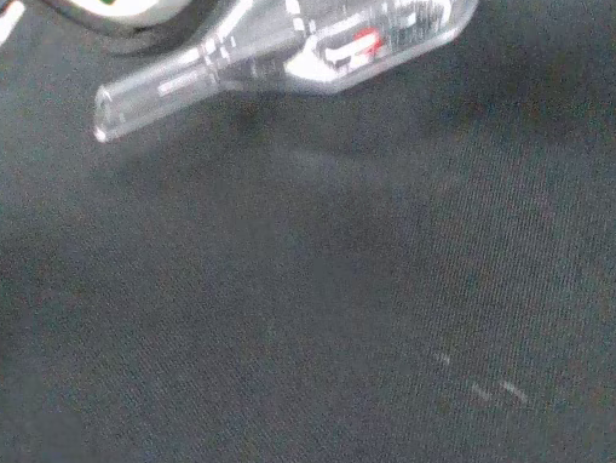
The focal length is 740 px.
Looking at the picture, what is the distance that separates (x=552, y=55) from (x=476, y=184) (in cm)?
4.1

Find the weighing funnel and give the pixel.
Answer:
(324, 26)

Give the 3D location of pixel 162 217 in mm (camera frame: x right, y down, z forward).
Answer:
(-38, -4, 194)

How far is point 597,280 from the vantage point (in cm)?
15.3

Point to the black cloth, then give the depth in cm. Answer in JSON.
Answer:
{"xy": [350, 348], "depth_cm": 16.1}

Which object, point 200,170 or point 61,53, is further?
point 61,53

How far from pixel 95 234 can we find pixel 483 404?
4.31 inches

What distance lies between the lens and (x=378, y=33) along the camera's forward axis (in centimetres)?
19.1

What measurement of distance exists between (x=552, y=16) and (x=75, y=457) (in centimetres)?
15.7

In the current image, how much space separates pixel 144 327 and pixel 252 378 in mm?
32

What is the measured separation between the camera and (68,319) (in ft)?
0.611

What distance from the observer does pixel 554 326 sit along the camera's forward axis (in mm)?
151

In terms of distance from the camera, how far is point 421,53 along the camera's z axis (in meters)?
0.196

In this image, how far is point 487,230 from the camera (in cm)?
16.5

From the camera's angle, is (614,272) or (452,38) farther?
(452,38)

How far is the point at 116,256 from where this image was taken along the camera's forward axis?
7.55 inches

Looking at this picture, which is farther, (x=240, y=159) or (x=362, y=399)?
(x=240, y=159)

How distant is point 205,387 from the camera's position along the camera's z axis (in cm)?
16.6

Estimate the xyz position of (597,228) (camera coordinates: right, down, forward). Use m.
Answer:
(0.062, -0.001, 0.158)
